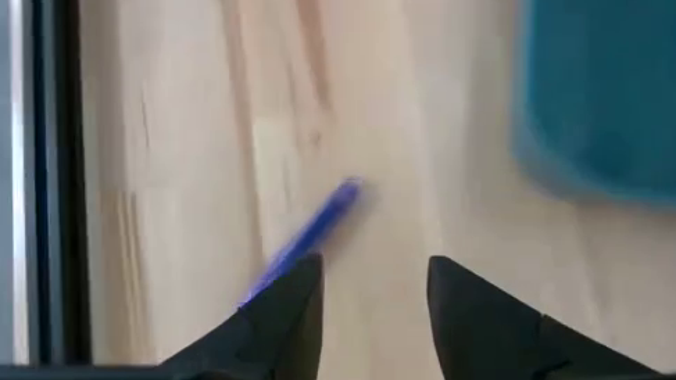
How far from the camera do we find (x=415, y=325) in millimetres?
209

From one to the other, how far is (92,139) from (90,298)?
3.42 inches

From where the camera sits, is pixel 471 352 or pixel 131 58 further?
pixel 131 58

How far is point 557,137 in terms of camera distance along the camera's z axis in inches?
8.31

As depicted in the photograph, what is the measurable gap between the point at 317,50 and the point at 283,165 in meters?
0.065

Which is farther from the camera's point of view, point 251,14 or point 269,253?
point 251,14

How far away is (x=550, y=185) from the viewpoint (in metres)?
0.212

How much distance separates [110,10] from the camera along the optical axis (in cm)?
26.4

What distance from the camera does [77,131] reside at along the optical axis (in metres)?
0.249

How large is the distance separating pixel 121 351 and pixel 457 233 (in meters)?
0.178

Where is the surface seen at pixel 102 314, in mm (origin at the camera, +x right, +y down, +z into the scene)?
(-122, 64, 231)

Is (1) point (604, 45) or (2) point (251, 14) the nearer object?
(1) point (604, 45)

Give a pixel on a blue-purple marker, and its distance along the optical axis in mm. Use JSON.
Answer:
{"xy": [306, 237], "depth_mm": 218}

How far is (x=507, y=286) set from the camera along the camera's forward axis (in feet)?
0.678

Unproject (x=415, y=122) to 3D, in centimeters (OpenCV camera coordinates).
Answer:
(3.9, -3.4, 22.6)

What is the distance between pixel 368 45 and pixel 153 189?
137 millimetres

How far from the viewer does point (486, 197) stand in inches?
8.48

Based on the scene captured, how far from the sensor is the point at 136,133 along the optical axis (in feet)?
0.810
